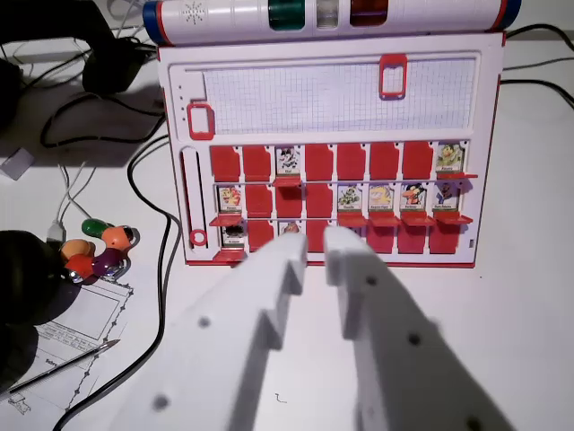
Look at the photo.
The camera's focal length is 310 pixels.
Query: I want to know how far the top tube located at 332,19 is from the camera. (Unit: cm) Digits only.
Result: 26.9
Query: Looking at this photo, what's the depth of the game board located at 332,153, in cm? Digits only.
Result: 30.5
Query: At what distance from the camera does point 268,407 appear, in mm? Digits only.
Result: 279
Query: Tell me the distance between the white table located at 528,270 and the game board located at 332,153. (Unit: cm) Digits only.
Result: 23.8
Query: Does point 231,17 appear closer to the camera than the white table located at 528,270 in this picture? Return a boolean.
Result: true
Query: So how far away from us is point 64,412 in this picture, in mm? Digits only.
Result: 287
